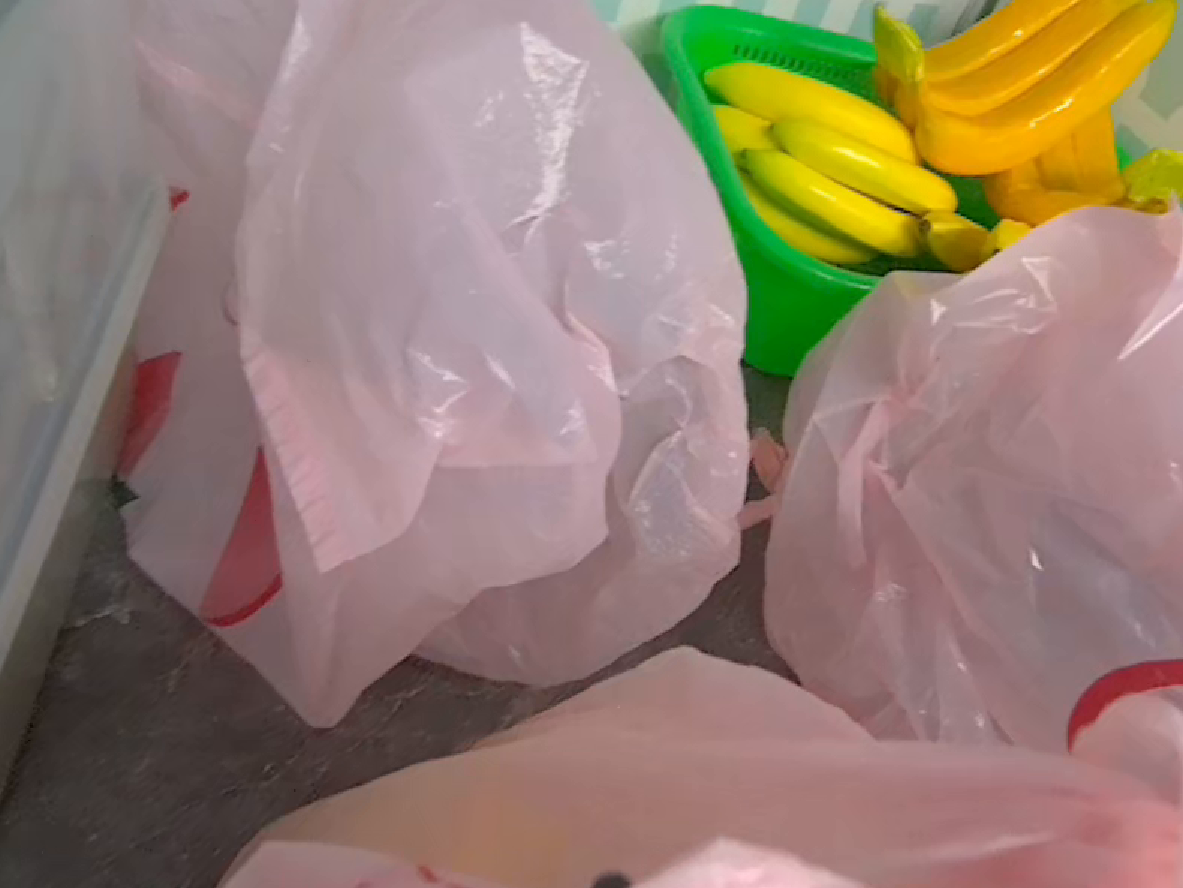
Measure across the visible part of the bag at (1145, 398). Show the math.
Actual size ~ 15.8 cm
Opposite edges: (1122, 694), (1160, 215)
Size in the image = sqrt((1160 - 1122)**2 + (694 - 215)**2) = 481 px
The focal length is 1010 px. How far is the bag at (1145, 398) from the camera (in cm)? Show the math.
Depth = focal length * actual size / size in the image = 1010 * 15.8 / 481 = 33.2 cm
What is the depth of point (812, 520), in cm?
41.4
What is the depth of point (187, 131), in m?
0.368
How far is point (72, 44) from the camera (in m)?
0.278
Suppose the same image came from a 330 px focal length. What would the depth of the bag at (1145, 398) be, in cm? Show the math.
Depth = focal length * actual size / size in the image = 330 * 15.8 / 481 = 10.8 cm
